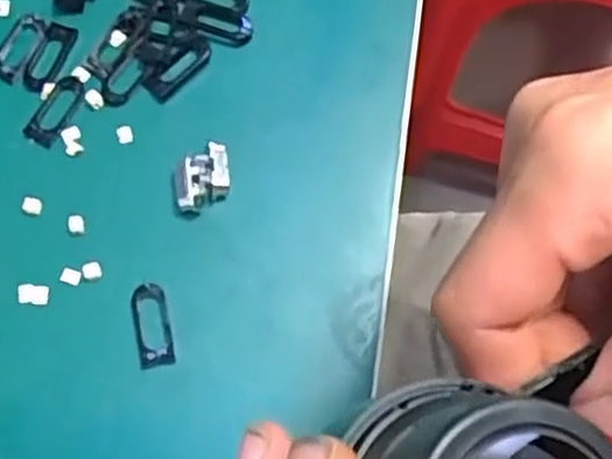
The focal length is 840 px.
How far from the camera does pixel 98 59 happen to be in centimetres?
31.5

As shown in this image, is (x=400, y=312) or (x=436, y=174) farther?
(x=436, y=174)

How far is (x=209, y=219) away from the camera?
0.972 feet

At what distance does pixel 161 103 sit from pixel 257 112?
3.6 cm

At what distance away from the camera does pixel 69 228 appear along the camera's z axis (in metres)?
0.292

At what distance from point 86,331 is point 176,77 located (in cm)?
10.0

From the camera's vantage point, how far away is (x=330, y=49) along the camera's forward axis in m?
0.316

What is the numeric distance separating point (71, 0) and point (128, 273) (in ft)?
0.368

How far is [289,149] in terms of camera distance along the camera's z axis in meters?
0.304

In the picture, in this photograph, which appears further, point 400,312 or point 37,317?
point 400,312

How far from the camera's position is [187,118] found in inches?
12.13

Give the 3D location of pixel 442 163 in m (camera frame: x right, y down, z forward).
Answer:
(0.173, -0.084, 1.070)

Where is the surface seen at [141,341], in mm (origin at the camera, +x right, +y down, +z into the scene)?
(-55, 38, 281)

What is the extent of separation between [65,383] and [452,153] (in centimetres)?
79.8

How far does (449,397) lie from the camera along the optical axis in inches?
6.71

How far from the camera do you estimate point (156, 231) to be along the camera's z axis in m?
0.295

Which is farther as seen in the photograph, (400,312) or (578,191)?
(400,312)

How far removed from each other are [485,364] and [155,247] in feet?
0.463

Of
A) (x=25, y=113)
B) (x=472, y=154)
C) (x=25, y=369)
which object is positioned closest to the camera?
(x=25, y=369)

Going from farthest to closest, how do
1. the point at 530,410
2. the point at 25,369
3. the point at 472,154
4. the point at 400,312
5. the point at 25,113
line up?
the point at 472,154, the point at 400,312, the point at 25,113, the point at 25,369, the point at 530,410

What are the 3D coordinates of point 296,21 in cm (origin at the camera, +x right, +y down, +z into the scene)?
(-0.4, -8.0, 32.2)

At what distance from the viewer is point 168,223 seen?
29.6 centimetres
